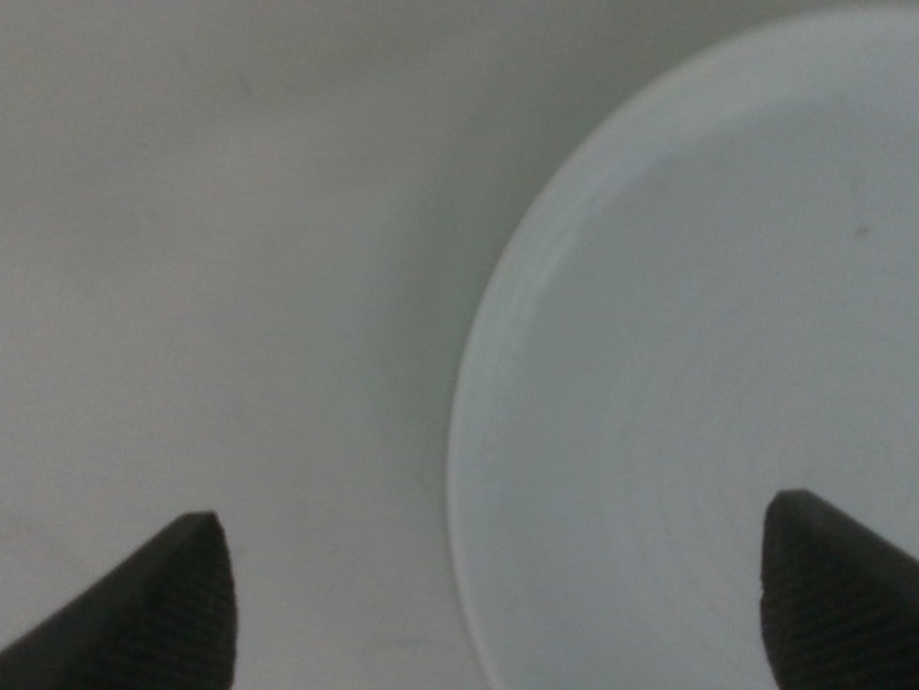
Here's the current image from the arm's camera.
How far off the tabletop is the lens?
about 0.185 meters

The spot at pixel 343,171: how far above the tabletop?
about 0.000 meters

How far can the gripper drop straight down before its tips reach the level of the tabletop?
about 0.069 meters

